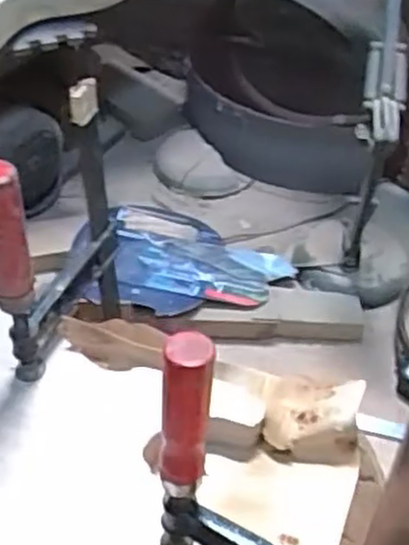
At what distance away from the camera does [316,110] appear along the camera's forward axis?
3.855 ft

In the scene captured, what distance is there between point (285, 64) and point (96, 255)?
62.0cm

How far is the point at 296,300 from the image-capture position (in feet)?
2.788

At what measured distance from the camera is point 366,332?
842 mm

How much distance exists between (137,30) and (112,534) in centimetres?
95.0

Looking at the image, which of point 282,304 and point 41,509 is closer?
point 41,509

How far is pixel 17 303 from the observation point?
556mm

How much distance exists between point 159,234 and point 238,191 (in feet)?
0.493

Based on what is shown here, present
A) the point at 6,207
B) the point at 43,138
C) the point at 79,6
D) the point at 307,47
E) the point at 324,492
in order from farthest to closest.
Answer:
the point at 307,47
the point at 43,138
the point at 79,6
the point at 324,492
the point at 6,207

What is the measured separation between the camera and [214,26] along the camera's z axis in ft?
3.898

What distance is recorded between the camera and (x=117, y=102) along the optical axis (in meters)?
1.135

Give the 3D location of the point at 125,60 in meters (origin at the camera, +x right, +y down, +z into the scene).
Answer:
(-0.135, -0.366, 1.282)

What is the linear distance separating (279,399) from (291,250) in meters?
0.348

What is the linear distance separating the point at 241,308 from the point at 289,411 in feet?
0.798

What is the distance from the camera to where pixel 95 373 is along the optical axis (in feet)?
2.077

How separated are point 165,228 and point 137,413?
1.290 feet

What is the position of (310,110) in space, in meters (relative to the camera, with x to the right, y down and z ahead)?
(0.172, -0.262, 1.183)

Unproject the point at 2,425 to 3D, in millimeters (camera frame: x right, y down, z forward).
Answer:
(-158, 120, 595)

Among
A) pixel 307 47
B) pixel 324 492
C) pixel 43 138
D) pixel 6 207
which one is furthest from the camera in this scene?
pixel 307 47

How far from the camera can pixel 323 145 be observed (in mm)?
970

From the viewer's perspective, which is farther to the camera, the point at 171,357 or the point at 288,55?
the point at 288,55

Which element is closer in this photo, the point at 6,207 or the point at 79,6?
the point at 6,207

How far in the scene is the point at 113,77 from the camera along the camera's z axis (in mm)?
1187
